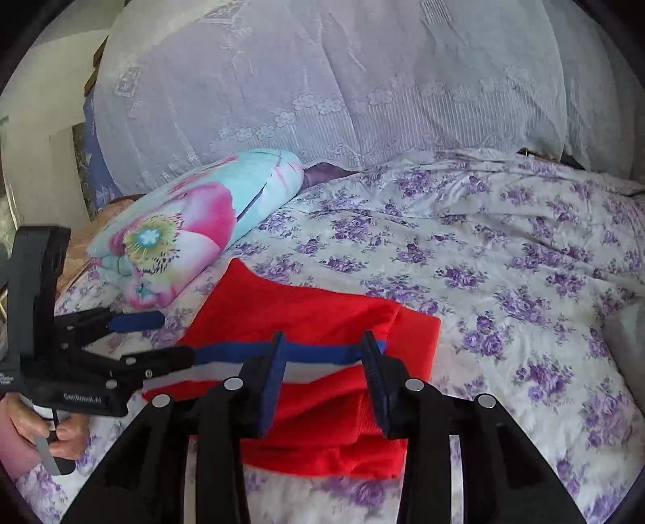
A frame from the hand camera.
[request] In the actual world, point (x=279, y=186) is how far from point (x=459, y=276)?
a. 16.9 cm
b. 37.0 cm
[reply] b
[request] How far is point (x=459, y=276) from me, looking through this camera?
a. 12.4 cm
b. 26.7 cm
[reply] b
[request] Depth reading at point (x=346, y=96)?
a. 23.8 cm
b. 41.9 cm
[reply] b
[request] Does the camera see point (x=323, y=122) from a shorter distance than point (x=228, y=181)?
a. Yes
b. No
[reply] b
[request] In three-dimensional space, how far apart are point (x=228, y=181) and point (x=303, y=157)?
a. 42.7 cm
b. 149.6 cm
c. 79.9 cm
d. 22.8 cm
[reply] d
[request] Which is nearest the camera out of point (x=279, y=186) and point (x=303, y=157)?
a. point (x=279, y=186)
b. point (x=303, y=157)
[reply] a
